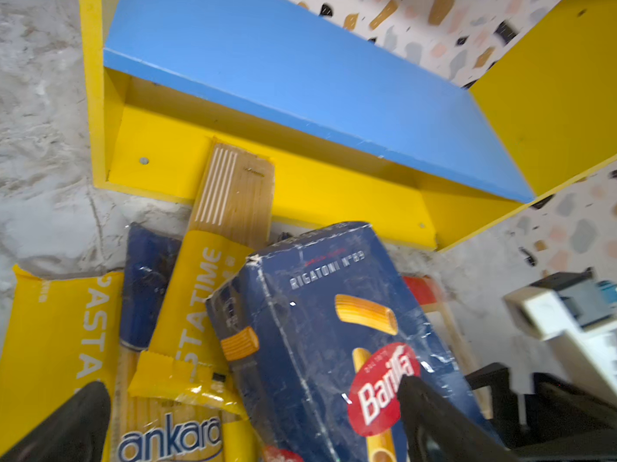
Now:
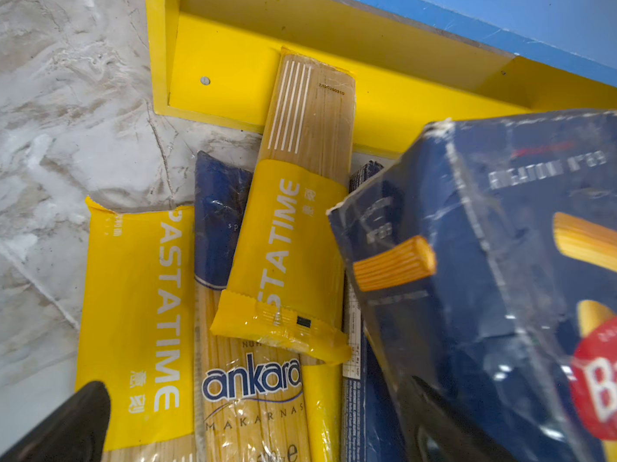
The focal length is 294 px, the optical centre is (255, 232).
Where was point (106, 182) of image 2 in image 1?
[38, 250]
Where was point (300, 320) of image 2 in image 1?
[215, 376]
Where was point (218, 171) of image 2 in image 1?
[148, 240]
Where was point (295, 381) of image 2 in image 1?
[214, 439]
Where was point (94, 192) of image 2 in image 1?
[23, 259]
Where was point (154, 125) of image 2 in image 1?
[92, 197]
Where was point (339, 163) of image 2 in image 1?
[258, 233]
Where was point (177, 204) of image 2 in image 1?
[108, 270]
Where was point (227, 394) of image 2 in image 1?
[142, 457]
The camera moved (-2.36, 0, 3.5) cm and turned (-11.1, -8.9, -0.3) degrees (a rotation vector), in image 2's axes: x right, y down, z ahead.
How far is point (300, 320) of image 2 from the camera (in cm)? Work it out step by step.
Match in image 1: (215, 376)
Lens distortion: small, but non-square pixels can throw off triangulation
Depth by eye ≈ 18.8 cm
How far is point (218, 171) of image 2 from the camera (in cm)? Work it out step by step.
Match in image 1: (148, 240)
Lens distortion: small
With the camera's turn undone = (148, 240) rotated by (11.1, 8.9, 0.3) degrees = (196, 183)
Disparity in x = 196 − 218 = -22 px
Pixels from centre = 196 − 255 = -59 px
Depth = (focal length × move right − pixels from centre × move ahead) ÷ disparity = (294 × (-2.36) − (-59) × 3.5) ÷ (-22) = (-693.84 − (-206.5)) ÷ (-22) = -487.34 ÷ (-22) = 22.2 cm
